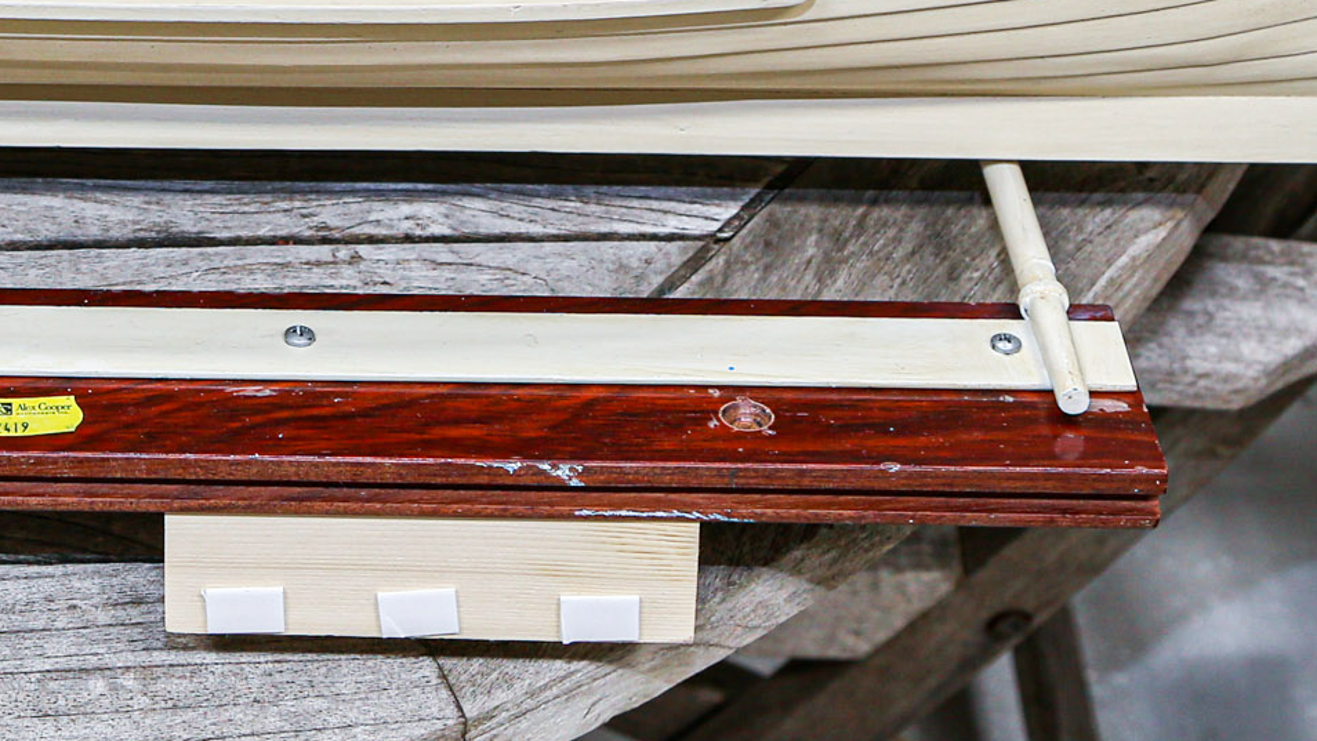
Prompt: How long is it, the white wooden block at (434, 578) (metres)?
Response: 0.117 m

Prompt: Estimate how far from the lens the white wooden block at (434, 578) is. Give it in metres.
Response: 0.989 m

